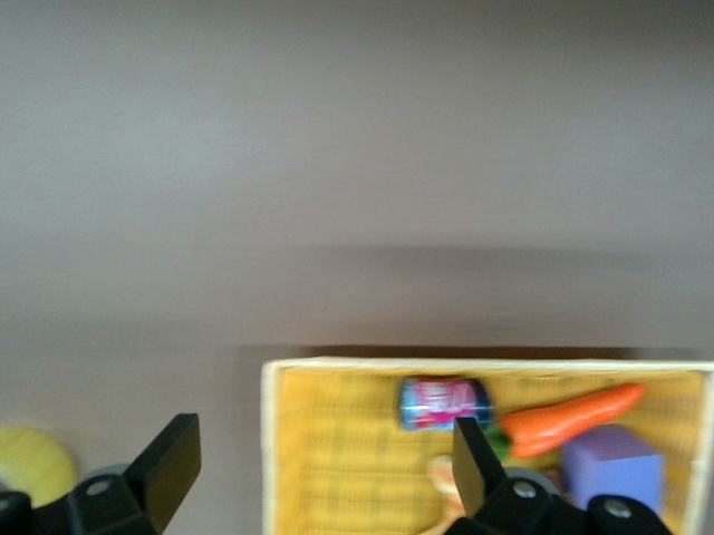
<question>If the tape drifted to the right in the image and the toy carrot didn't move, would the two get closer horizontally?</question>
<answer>yes</answer>
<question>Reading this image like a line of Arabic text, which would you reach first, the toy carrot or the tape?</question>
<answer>the toy carrot</answer>
